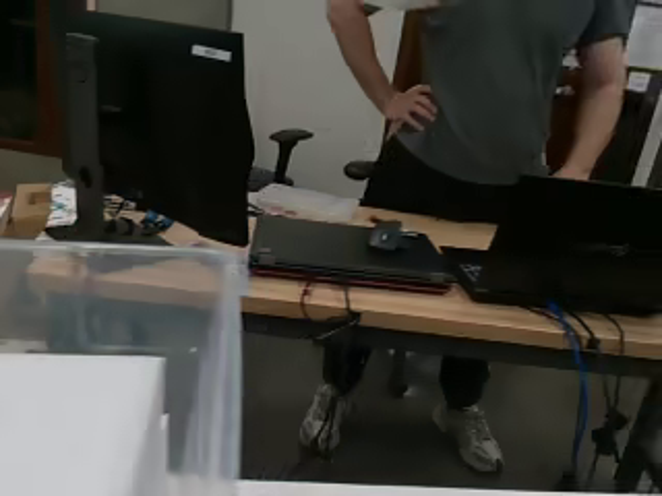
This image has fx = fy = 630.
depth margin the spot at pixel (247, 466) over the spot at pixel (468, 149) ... 0.28 m.
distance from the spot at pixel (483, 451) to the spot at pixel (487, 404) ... 0.35 m.
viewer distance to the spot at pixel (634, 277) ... 1.10 m.
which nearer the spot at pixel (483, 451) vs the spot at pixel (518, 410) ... The spot at pixel (483, 451).
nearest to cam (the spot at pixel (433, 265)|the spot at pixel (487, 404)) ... The spot at pixel (433, 265).
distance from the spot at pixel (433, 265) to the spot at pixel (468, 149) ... 0.45 m.
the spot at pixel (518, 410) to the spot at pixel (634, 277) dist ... 1.19 m.
